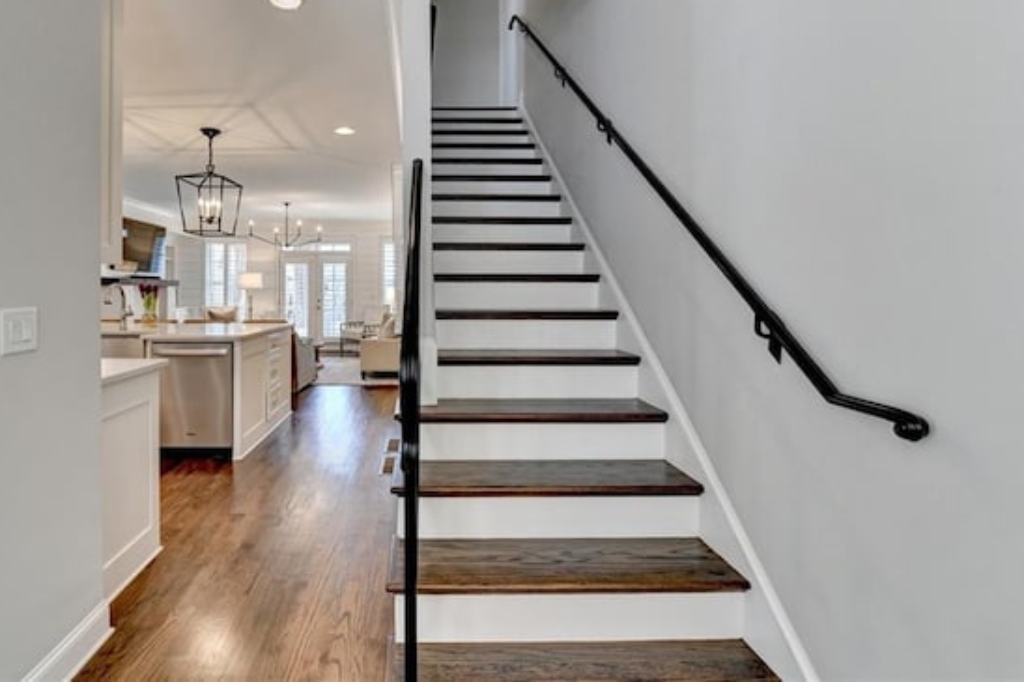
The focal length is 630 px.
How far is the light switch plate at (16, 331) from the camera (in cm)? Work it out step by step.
Opposite edges: (18, 306), (18, 354)
Actual size ≈ 12.5 cm
Apparent size = 354 - 306 = 48 px
Depth = focal length · actual size / apparent size = 630 · 12.5 / 48 = 164.1 cm
